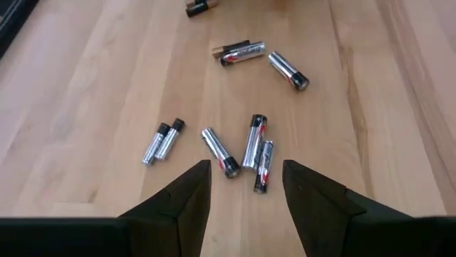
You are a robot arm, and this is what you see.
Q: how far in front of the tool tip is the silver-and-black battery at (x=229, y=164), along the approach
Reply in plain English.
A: The approach-axis offset between the TCP and the silver-and-black battery at (x=229, y=164) is 7.4 cm.
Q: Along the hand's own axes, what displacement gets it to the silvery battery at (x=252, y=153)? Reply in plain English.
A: In the tool frame, the offset from the fingertips to the silvery battery at (x=252, y=153) is 0.8 cm right, 2.8 cm down and 7.7 cm forward.
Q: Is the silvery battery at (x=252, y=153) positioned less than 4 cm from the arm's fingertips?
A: Nope
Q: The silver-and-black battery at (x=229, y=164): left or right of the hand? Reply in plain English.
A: The silver-and-black battery at (x=229, y=164) lies to the gripper's left.
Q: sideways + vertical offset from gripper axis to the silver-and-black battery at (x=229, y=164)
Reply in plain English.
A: To center the silver-and-black battery at (x=229, y=164) on the tool axis, the gripper moves 1.1 cm left and 3.6 cm down.
